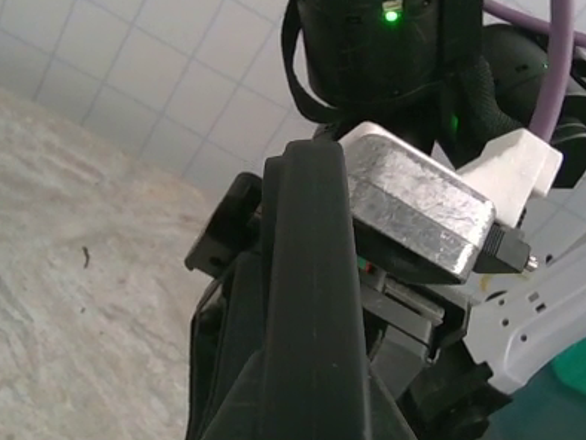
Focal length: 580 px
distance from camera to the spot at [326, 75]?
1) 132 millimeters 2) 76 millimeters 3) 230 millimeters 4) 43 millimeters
3)

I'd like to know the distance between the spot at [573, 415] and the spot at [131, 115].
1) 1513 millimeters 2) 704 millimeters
2)

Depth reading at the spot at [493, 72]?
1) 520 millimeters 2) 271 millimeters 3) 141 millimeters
2)

